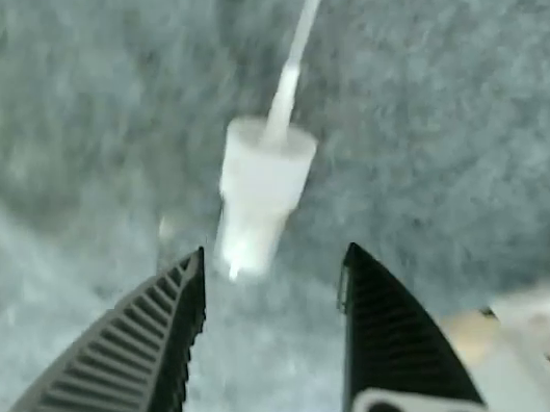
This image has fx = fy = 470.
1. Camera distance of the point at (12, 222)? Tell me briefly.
Close to 5.5 inches.
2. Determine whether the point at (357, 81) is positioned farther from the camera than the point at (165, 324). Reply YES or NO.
YES
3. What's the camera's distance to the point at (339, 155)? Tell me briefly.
Around 5.4 inches.
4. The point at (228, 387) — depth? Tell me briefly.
Roughly 6.9 inches from the viewpoint.
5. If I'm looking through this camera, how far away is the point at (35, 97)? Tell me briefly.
It's about 4.9 inches away.
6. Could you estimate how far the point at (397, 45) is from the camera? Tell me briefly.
I'd estimate 4.9 inches.
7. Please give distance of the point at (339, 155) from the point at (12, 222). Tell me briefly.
Roughly 4.0 inches in a straight line.
